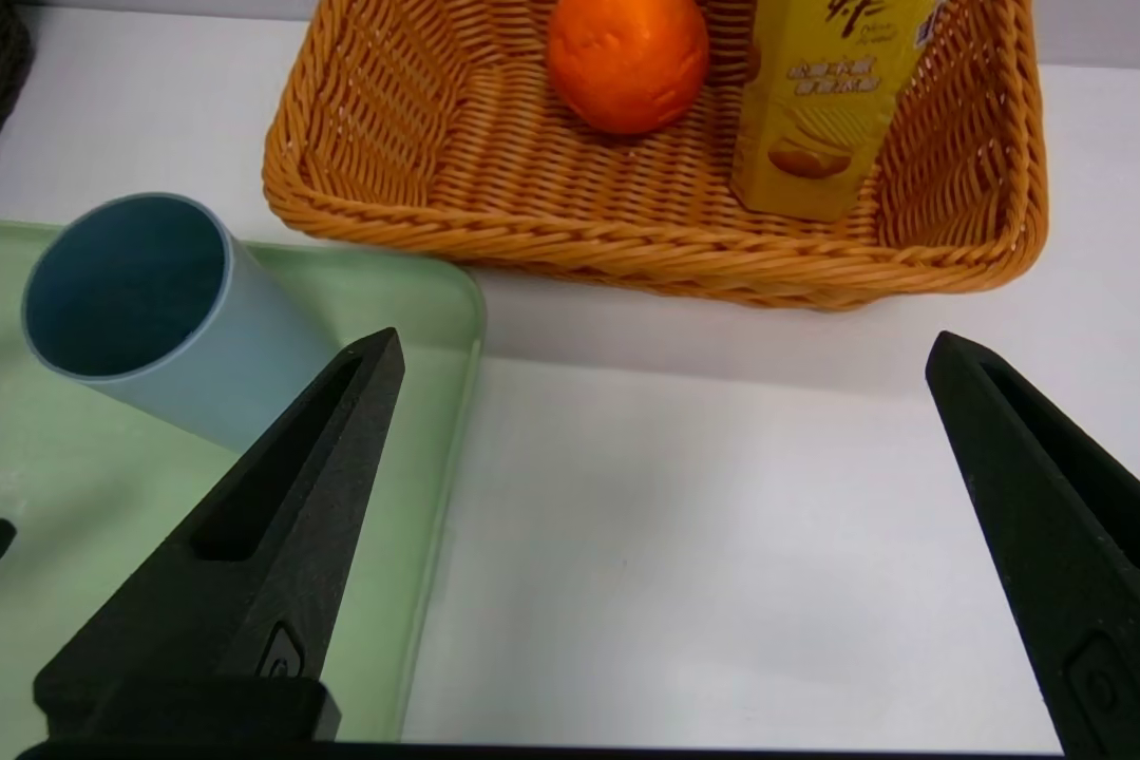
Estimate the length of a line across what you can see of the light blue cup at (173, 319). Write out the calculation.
Real size ≈ 6.3 cm
Endpoints: (107, 394), (242, 244)
Size in the image = √((242 - 107)² + (394 - 244)²) = 202 px
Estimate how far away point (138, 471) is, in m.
0.314
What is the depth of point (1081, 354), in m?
0.315
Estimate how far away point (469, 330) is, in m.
0.332
